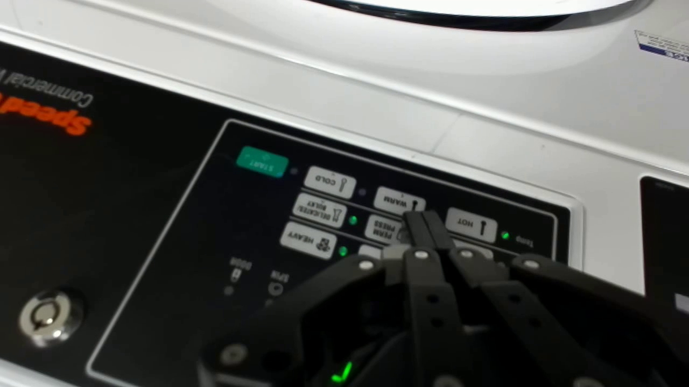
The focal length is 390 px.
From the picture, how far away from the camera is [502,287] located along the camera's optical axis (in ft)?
0.34

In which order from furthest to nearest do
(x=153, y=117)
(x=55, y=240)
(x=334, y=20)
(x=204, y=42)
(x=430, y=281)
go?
(x=334, y=20)
(x=204, y=42)
(x=153, y=117)
(x=55, y=240)
(x=430, y=281)

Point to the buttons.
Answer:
(396,199)

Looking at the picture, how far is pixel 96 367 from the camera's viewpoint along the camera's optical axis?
143 mm

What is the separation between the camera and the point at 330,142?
0.20 meters

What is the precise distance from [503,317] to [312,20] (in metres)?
0.23

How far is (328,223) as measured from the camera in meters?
0.18

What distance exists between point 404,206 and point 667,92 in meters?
0.21

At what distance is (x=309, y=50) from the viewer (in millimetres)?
244

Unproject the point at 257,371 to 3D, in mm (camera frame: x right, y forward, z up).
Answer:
(-19, 84, -37)

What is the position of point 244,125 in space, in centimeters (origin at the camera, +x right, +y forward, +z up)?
(-5.3, 20.2, 3.6)

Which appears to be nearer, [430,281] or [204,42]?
[430,281]

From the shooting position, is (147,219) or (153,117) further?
(153,117)

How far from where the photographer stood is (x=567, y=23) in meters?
0.30

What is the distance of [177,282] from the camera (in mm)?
160

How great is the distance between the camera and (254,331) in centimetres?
9.2

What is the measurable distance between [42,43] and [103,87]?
0.166 feet

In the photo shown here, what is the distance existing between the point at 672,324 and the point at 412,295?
0.205ft
